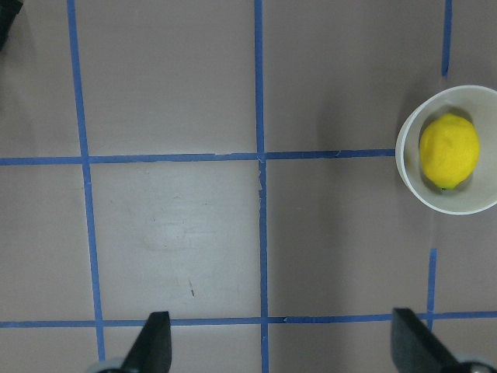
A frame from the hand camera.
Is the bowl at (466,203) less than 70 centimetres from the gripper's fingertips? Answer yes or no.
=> Yes.
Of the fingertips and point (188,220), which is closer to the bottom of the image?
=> The fingertips are closer to the bottom edge than point (188,220).
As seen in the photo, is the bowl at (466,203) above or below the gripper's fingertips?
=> The bowl at (466,203) appears above the gripper's fingertips in the photo.
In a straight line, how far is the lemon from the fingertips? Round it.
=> Straight-line range from the fingertips to the lemon: 37 centimetres.
